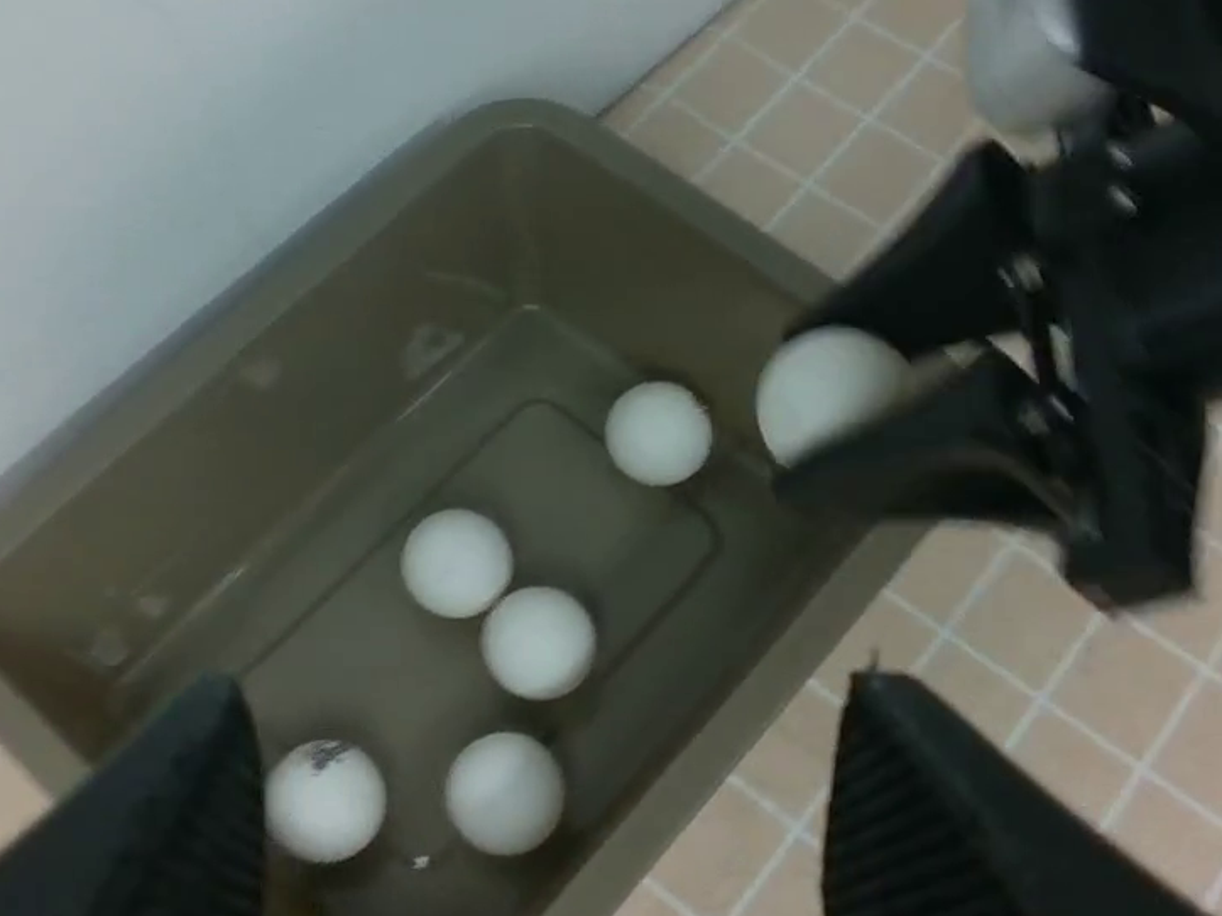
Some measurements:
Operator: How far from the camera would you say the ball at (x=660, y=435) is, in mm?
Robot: Roughly 563 mm
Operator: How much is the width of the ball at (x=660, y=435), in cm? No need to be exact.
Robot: Roughly 4 cm
